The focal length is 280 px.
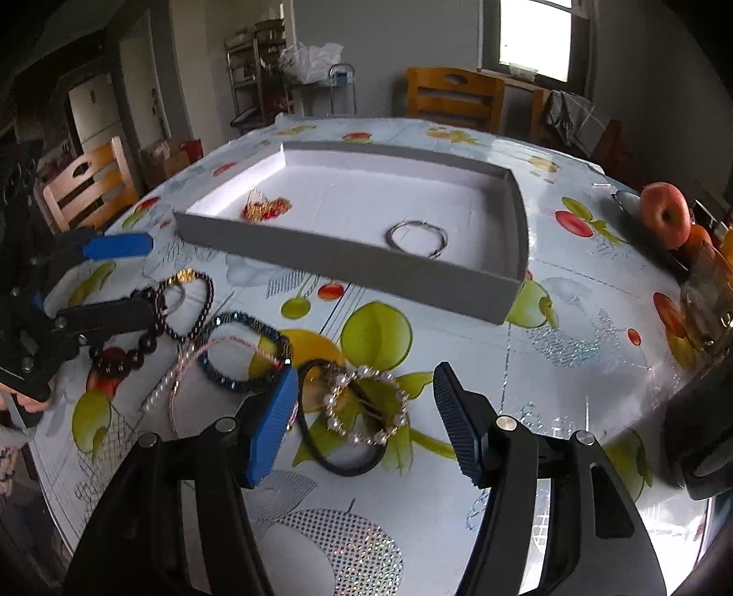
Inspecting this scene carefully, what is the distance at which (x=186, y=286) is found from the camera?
0.648 feet

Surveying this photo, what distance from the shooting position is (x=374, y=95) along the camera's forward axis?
3.547ft

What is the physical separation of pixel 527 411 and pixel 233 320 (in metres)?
0.183

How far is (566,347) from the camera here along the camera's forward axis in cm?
14.5

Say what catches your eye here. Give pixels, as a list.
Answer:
- pink cord (220,353)
- pearl bracelet (367,408)

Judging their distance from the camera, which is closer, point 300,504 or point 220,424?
point 220,424

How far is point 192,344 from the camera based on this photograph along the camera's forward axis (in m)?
0.155

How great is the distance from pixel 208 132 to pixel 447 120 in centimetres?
197.4

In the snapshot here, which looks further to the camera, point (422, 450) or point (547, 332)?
point (547, 332)

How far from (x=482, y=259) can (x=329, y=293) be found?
0.116 m

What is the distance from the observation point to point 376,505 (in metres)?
0.099

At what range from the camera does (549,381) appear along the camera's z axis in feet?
0.432

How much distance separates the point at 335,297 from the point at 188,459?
133mm

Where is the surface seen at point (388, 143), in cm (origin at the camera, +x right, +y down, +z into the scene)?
(4.1, -25.5, 40.6)

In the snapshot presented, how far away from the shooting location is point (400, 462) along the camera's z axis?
11.2cm

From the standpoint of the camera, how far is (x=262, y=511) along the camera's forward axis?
0.095m

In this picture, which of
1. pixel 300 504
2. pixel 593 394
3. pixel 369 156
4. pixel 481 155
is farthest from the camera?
pixel 481 155

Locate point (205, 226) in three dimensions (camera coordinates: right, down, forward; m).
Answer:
(-0.132, -0.062, 0.204)
